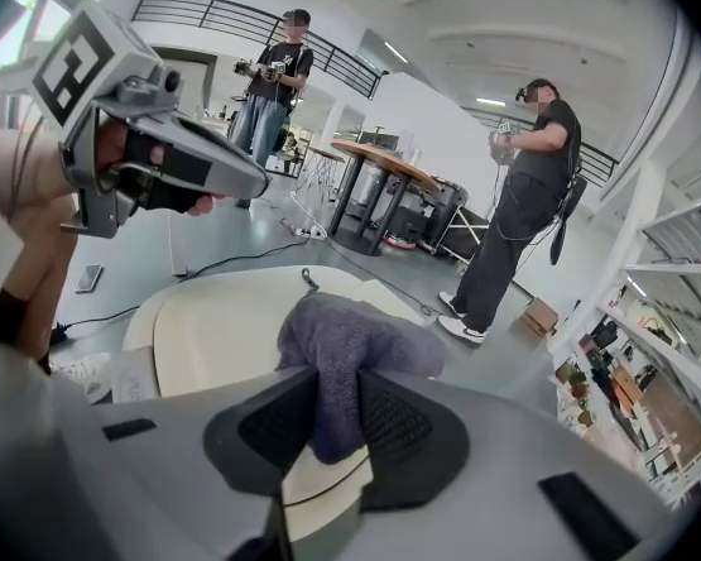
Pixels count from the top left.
- cloth in frame: yes
